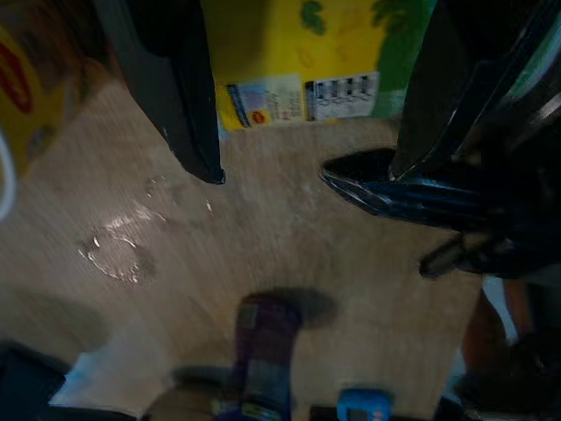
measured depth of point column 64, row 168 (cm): 22
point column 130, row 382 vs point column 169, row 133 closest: point column 169, row 133
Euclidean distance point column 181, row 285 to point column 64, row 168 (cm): 12
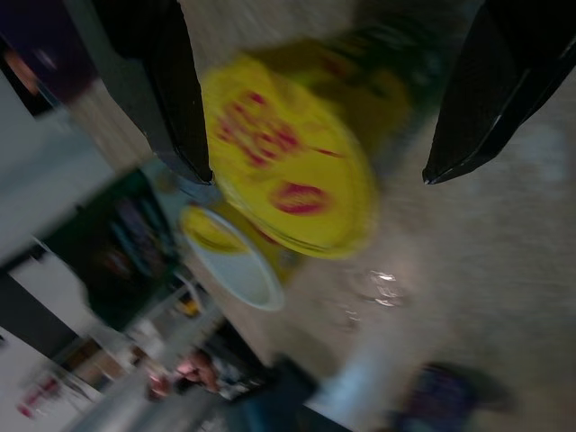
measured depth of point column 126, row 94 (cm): 7
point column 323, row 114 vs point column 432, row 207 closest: point column 323, row 114
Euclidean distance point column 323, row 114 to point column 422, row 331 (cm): 26
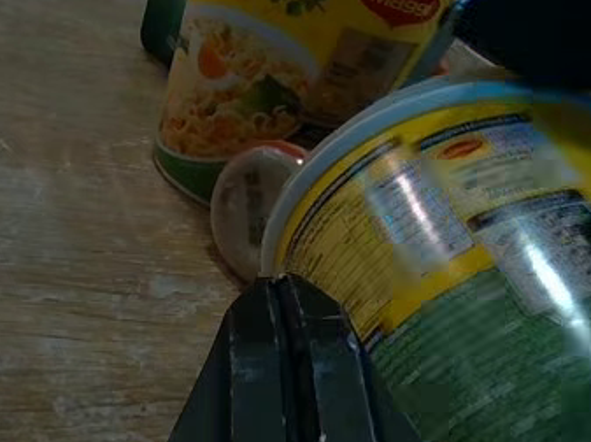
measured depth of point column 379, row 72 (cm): 22
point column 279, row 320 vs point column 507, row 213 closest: point column 279, row 320
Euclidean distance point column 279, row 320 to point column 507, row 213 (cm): 5
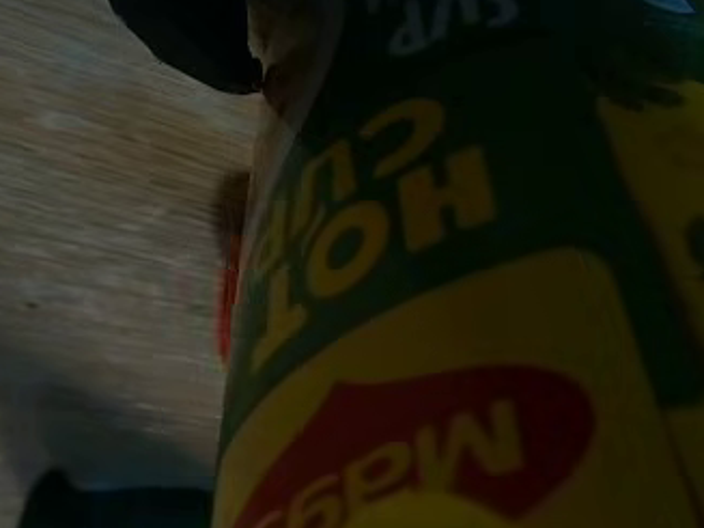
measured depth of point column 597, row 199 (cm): 6
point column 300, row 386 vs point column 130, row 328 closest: point column 300, row 386
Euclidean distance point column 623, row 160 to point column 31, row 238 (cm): 13
